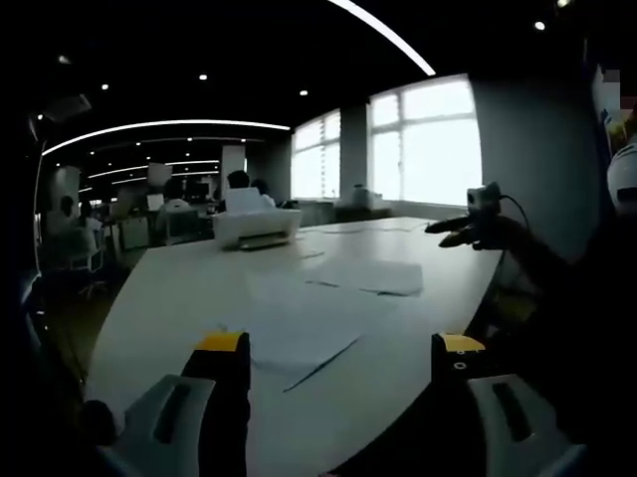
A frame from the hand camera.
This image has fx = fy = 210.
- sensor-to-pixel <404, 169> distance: 2.6 m
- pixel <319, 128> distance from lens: 3.8 m
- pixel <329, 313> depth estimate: 0.4 m
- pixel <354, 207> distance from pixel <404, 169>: 0.9 m
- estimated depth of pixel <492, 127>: 1.6 m
